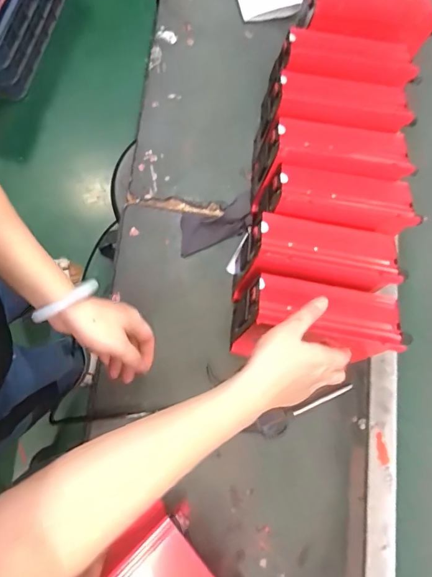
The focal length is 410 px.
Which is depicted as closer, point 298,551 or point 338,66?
point 338,66

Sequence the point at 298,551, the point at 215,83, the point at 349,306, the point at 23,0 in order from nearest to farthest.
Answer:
1. the point at 349,306
2. the point at 298,551
3. the point at 215,83
4. the point at 23,0

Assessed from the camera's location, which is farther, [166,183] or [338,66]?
[166,183]

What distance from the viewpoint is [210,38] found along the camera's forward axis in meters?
0.668

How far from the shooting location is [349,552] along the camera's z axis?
61.0cm

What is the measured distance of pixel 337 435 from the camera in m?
0.619

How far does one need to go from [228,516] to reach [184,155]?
0.531 m

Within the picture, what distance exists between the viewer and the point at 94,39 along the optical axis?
136.3 centimetres

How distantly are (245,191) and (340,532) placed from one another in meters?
0.497

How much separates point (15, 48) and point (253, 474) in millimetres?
1333

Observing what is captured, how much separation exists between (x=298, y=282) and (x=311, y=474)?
0.278m

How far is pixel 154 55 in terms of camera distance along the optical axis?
64.6 cm

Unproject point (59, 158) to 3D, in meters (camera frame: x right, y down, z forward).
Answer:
(-0.544, -0.454, 1.326)

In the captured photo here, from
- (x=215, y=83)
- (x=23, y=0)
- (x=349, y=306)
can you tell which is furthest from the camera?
(x=23, y=0)

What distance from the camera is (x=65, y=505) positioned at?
32.4 centimetres

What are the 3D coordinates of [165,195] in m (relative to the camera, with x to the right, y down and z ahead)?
(-0.082, -0.152, 0.635)

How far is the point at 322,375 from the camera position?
17.07 inches

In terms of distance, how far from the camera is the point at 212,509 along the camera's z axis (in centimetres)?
59.4

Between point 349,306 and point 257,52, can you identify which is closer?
point 349,306

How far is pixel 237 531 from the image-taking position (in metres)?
0.595

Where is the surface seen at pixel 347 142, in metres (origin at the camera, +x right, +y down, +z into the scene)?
(0.170, -0.195, 0.542)

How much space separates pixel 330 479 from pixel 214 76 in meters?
0.636

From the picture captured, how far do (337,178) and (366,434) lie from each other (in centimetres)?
36.0
